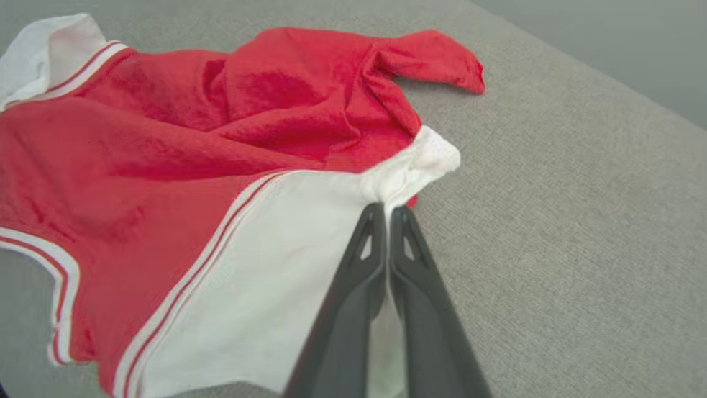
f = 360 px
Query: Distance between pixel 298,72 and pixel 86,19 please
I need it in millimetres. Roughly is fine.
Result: 195mm.
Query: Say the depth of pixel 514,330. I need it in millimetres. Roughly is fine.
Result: 210mm.
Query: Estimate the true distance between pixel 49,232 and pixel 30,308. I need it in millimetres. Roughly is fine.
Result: 52mm.
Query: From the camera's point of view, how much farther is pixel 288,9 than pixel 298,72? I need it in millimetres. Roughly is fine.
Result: 81mm.
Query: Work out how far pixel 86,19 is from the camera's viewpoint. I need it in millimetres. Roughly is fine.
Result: 289mm.
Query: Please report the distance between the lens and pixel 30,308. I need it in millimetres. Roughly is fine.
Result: 248mm.
